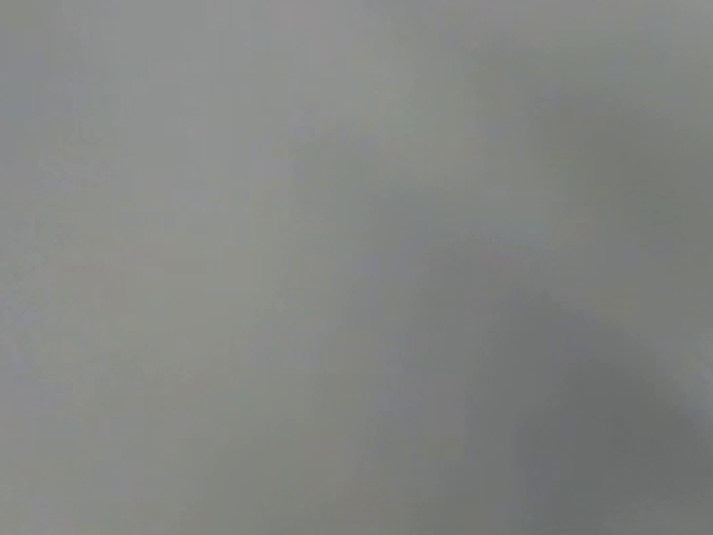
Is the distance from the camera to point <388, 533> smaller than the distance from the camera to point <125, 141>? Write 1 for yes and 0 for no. 1
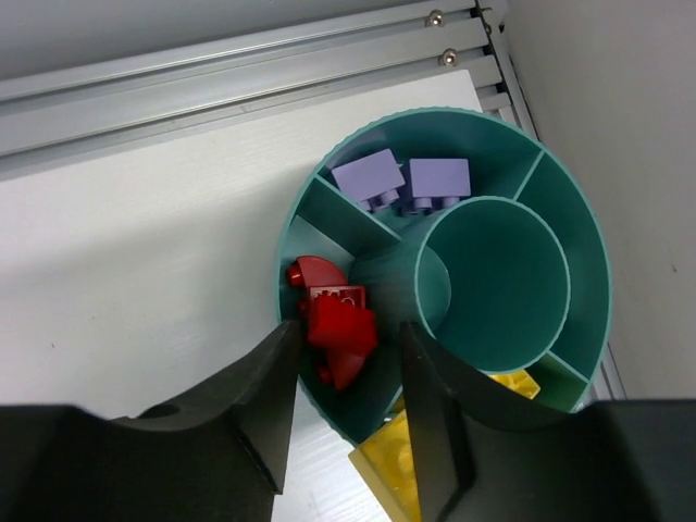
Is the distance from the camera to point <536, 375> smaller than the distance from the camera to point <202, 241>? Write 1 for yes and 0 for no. 1
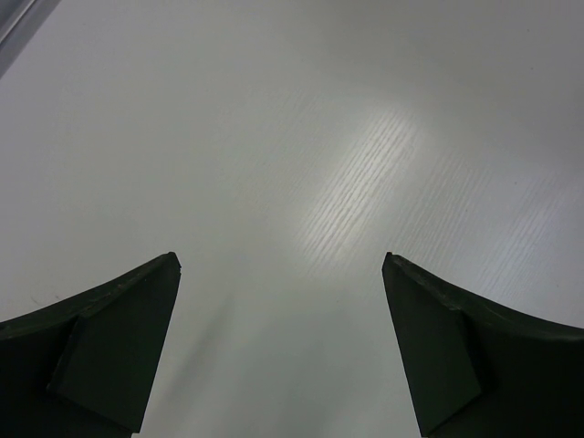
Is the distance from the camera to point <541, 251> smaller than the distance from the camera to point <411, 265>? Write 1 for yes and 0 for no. 0
